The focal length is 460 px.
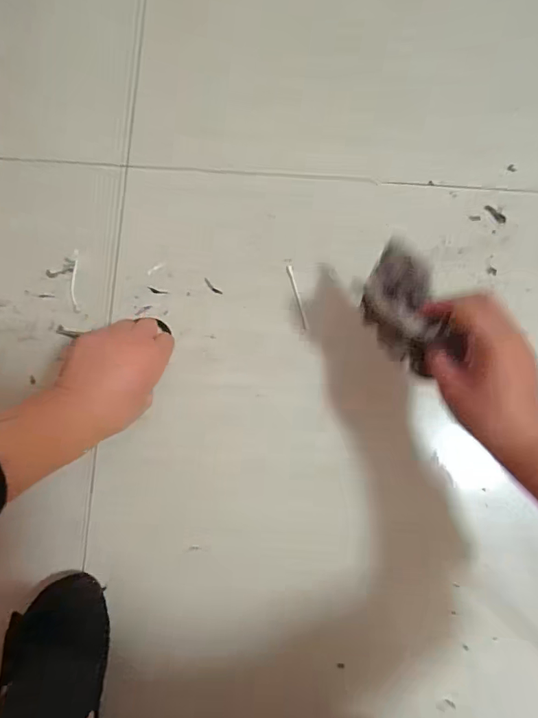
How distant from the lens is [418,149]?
582mm

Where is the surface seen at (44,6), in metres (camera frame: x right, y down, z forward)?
(-0.282, -0.442, 0.576)

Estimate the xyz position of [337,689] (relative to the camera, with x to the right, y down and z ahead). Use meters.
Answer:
(0.074, 0.354, 0.491)

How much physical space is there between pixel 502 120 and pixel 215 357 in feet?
1.388

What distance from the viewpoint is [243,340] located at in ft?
1.625

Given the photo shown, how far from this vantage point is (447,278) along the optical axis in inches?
19.36

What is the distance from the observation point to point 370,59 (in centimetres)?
58.2

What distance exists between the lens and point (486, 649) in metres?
0.452

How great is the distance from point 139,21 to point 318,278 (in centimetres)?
38.3

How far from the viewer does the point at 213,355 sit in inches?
19.42

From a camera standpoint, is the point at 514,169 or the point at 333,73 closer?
the point at 514,169

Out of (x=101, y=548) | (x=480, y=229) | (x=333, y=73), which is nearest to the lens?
(x=101, y=548)

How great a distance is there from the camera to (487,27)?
19.96 inches

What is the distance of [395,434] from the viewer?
506 millimetres

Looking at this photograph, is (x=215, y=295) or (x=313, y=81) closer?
(x=215, y=295)

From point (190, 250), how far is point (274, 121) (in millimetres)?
269

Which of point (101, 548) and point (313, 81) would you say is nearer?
point (101, 548)

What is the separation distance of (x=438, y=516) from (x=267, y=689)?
0.271 metres

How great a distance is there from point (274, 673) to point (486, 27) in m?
0.756

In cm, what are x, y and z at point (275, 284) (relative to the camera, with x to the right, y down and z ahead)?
(0.7, -8.1, 49.9)

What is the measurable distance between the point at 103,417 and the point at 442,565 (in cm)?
37.5

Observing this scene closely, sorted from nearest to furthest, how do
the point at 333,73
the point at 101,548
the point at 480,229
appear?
the point at 101,548, the point at 480,229, the point at 333,73

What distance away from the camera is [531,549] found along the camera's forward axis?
1.504ft
